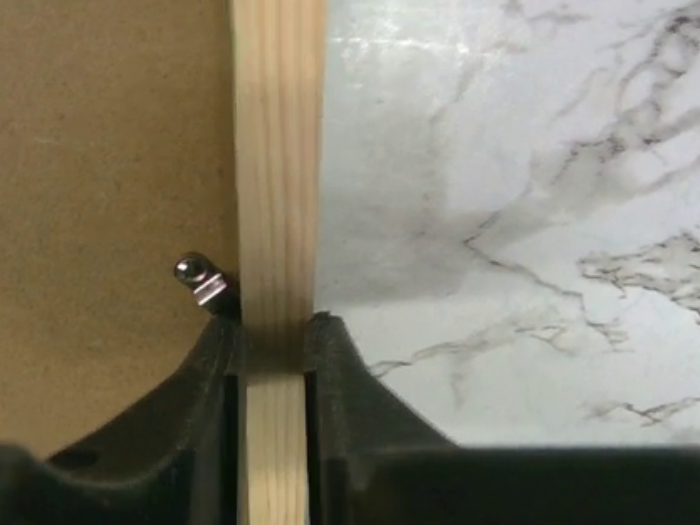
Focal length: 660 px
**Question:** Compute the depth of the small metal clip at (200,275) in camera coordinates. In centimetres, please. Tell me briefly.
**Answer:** The camera sees the small metal clip at (200,275) at a depth of 14.1 centimetres.

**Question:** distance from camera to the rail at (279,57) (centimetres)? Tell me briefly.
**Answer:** The range from the camera to the rail at (279,57) is 11.5 centimetres.

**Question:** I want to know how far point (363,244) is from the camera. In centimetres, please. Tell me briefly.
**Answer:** Seen from the camera, point (363,244) lies at a depth of 15.6 centimetres.

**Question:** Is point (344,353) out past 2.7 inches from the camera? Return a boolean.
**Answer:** true

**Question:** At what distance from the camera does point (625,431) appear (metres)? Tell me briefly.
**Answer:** Seen from the camera, point (625,431) lies at a depth of 0.210 metres.

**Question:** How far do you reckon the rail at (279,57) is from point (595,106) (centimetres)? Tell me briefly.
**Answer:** Going straight from the rail at (279,57) to point (595,106) covers 7.1 centimetres.

